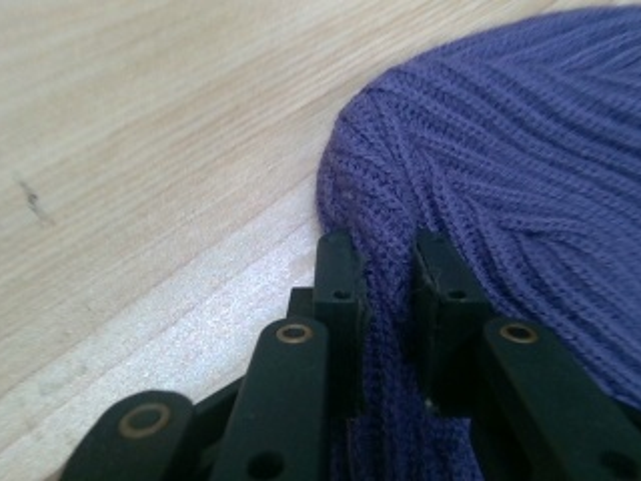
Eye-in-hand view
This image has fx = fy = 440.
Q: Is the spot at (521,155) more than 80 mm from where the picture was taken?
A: Yes.
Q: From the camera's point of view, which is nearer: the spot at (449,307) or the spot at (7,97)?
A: The spot at (449,307), I think.
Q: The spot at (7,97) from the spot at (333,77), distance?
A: Just about 97 mm.
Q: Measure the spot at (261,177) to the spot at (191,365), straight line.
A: approx 55 mm
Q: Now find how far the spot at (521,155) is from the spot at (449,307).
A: They're about 66 mm apart.
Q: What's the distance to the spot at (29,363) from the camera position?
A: Close to 115 mm.
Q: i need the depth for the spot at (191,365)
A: 116 mm.
